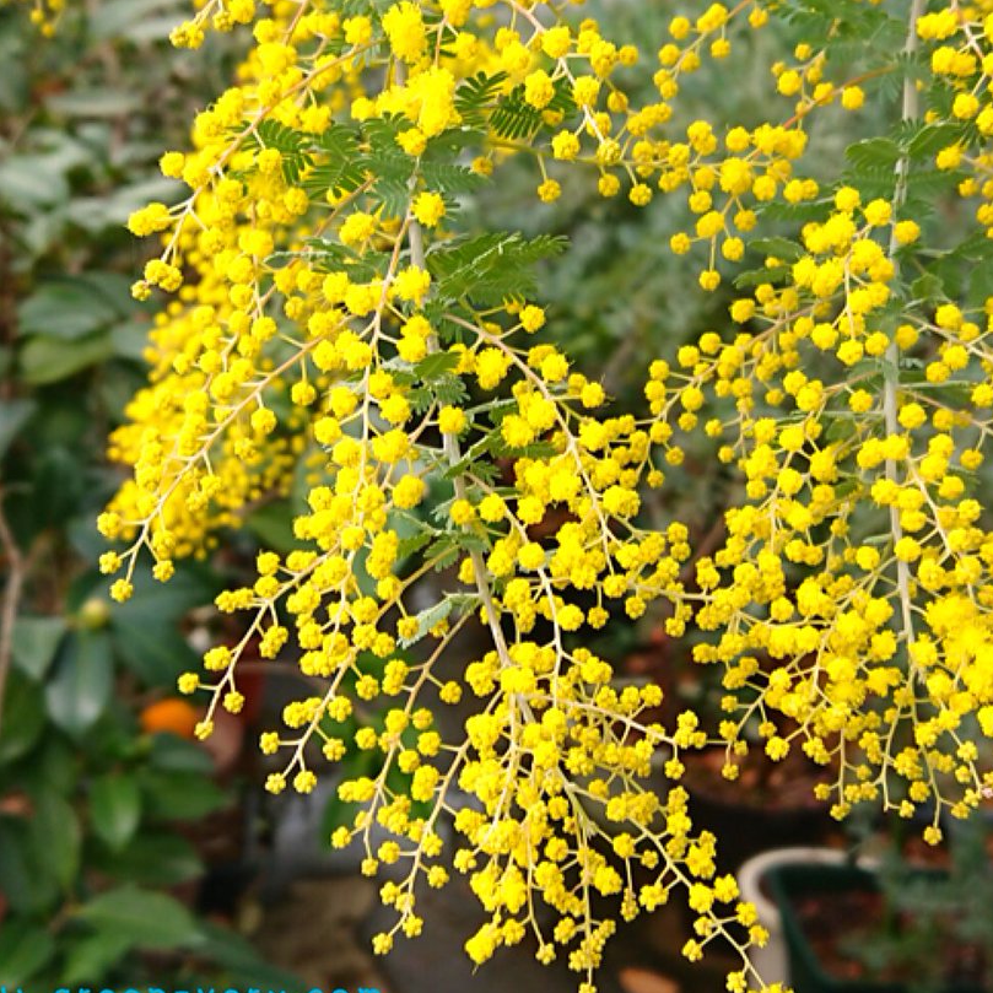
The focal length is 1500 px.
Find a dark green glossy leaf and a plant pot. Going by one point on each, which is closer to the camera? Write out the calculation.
Dark green glossy leaf: at (80, 683), depth ≈ 93.7 cm
Plant pot: at (755, 818), depth ≈ 122.6 cm
Comparison: 93.7 < 122.6
Closer to the camera: dark green glossy leaf
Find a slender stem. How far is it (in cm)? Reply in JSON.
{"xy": [894, 254], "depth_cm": 53.7}
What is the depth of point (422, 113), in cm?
48.3
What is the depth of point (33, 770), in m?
0.984
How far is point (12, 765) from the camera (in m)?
0.983
